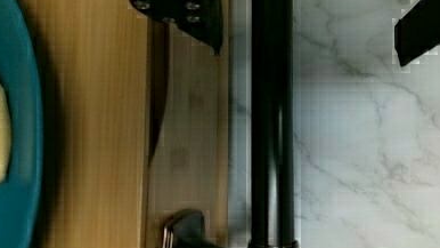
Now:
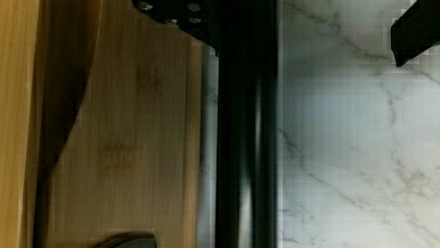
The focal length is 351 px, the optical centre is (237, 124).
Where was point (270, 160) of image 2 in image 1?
[288, 157]
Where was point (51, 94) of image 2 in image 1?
[151, 118]
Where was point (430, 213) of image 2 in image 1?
[408, 194]
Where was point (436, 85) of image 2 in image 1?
[413, 96]
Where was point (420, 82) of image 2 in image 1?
[400, 94]
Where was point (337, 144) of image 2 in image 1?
[336, 143]
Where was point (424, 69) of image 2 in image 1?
[403, 84]
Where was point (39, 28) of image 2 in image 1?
[145, 78]
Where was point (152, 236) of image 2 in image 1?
[200, 212]
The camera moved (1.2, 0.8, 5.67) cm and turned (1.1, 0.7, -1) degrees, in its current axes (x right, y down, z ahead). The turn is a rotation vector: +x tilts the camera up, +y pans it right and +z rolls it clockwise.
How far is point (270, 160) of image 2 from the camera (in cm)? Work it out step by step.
Match in image 1: (288, 157)
Lens distortion: small
With the camera's turn undone = (288, 157) rotated by (-1.1, -0.7, 1) degrees = (283, 165)
Shift in x = 283 − 270 = 13 px
Pixels from centre = 283 − 237 = 46 px
Depth = (focal length × move right − pixels from centre × move ahead) ÷ shift = (351 × 1.2 − 46 × 5.67) ÷ 13 = (421.2 − 260.82) ÷ 13 = 160.38 ÷ 13 = 12.3 cm
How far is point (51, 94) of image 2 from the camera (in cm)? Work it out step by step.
Match in image 1: (151, 118)
Lens distortion: small
With the camera's turn undone = (151, 118) rotated by (-1.1, -0.7, 1) degrees = (147, 123)
Shift in x = 147 − 51 = 96 px
Pixels from centre = 147 − 237 = -90 px
Depth = (focal length × move right − pixels from centre × move ahead) ÷ shift = (351 × 1.2 − (-90) × 5.67) ÷ 96 = (421.2 − (-510.3)) ÷ 96 = 931.5 ÷ 96 = 9.7 cm
